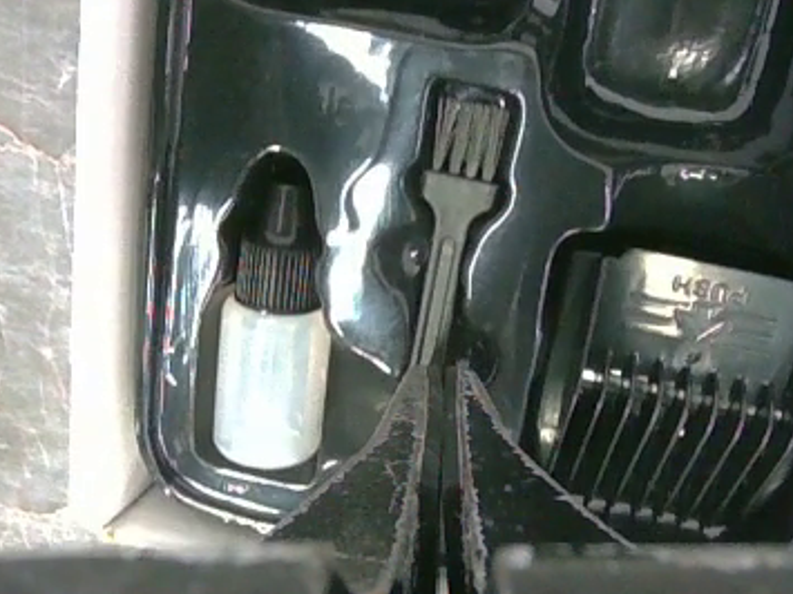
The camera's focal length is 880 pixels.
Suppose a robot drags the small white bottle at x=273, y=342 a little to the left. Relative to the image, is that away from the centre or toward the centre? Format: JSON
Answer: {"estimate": "away from the centre"}
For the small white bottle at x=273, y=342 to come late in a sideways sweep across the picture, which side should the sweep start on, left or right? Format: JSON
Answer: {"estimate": "right"}
